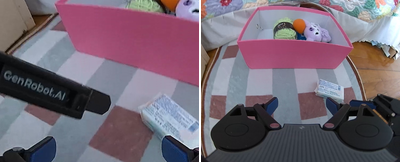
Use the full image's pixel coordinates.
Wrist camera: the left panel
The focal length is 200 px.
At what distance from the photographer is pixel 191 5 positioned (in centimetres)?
27.0

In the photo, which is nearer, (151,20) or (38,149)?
(38,149)

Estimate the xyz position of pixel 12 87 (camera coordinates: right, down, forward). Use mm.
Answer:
(-47, 3, 100)

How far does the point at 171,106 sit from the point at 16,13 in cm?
43.7

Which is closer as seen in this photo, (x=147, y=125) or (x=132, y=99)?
(x=147, y=125)

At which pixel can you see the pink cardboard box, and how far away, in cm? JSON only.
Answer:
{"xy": [153, 48], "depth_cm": 25.8}

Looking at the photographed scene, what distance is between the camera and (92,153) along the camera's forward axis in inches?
9.11

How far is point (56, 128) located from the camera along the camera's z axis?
0.269m

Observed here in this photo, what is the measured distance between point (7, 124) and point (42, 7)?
1.208 ft

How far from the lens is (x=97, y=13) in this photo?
267mm

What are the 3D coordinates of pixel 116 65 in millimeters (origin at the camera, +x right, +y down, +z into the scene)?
(28, -26, 327)

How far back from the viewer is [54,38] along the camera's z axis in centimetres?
43.7

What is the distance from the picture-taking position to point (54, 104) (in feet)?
0.389

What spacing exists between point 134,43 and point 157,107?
0.319ft

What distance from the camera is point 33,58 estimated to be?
0.401 meters

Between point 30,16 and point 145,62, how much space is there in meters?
0.367

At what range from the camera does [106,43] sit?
1.013 feet

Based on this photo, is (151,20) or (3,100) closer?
(151,20)
